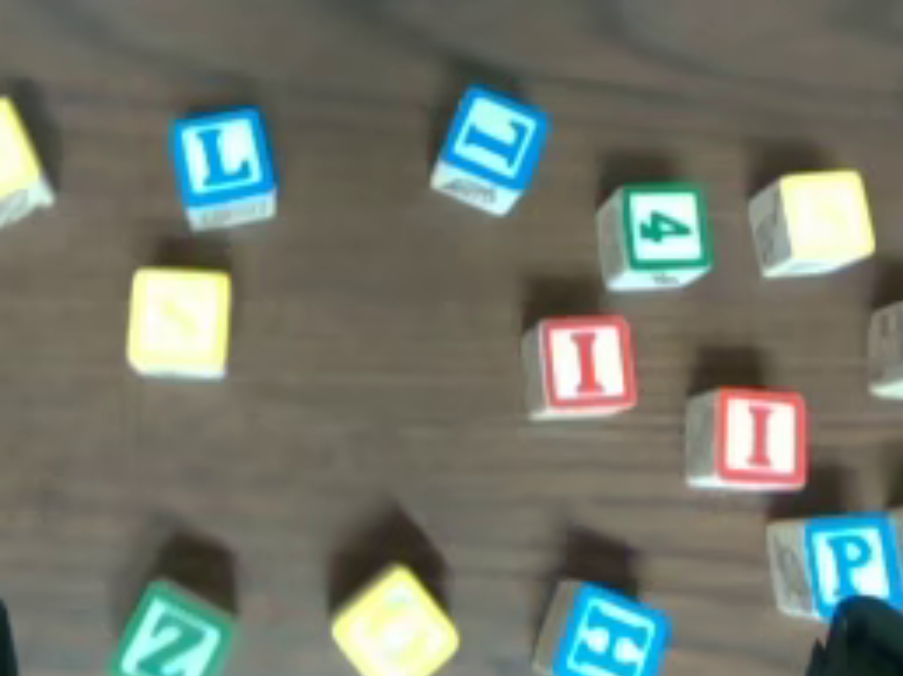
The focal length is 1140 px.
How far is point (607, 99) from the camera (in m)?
0.426
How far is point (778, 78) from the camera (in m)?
0.437
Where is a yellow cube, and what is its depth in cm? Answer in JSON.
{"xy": [393, 632], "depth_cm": 34.6}
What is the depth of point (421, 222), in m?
0.407
